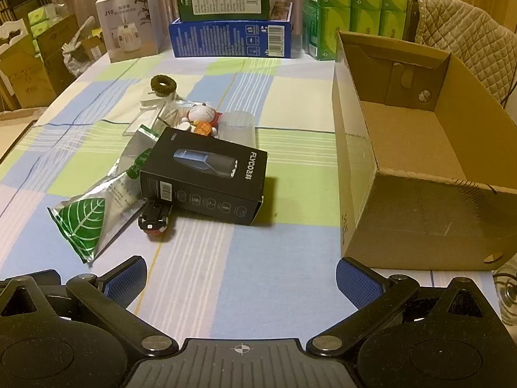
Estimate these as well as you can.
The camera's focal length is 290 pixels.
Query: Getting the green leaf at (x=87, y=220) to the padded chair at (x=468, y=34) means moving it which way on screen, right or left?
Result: Right.
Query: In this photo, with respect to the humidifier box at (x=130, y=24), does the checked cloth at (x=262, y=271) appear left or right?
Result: Right.
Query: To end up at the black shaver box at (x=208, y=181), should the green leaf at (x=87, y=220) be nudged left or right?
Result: Right.
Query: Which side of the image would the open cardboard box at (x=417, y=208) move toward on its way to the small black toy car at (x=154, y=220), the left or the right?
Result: Left.
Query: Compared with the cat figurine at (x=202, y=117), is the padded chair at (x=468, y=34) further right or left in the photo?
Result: Right.
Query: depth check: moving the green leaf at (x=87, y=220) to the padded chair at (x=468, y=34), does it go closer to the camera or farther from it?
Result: Farther.
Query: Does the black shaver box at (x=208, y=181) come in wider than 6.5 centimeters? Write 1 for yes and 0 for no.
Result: 1
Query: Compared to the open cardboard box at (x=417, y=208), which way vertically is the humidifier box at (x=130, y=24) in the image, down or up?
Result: Up.
